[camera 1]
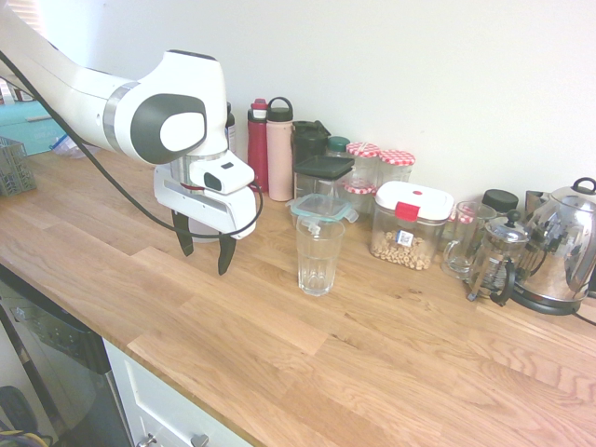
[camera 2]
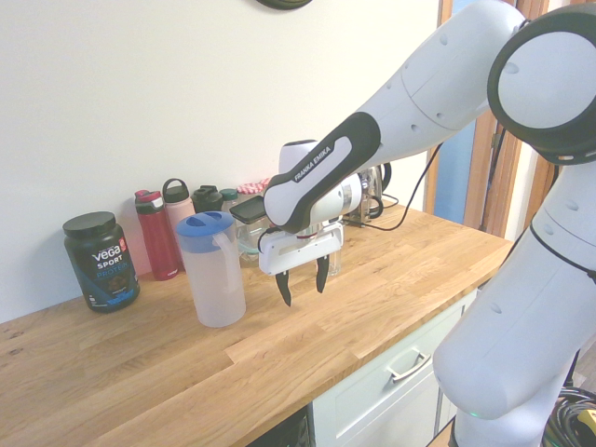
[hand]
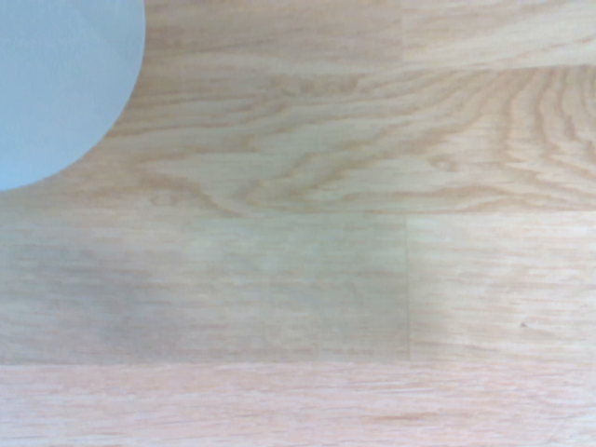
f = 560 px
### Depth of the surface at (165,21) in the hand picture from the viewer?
0.158 m

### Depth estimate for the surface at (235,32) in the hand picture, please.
0.158 m

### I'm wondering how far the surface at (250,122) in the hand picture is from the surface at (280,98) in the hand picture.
0.011 m

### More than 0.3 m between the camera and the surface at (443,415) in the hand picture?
no

